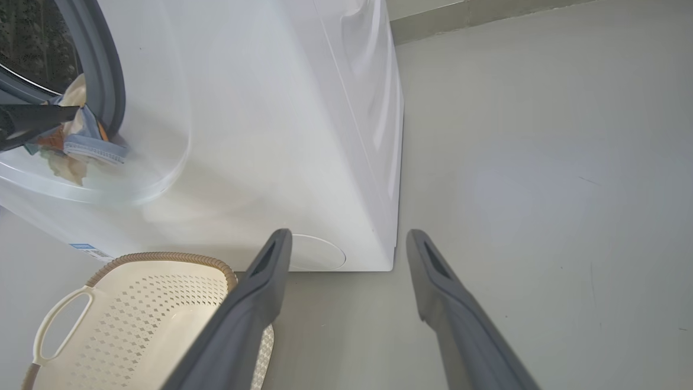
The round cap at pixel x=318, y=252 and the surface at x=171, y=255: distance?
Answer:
Approx. 19.2 cm.
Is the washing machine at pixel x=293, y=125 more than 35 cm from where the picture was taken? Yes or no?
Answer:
No.
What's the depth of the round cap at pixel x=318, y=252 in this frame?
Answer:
Approx. 36.2 cm.
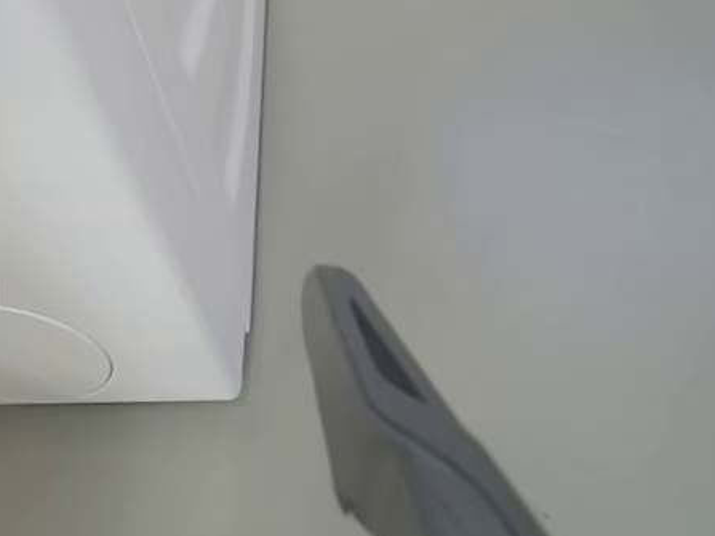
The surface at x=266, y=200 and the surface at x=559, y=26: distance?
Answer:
Approx. 21.6 cm.
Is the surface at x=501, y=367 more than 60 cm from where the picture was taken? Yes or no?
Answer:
No.
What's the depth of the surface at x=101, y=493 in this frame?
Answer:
Approx. 39.5 cm.
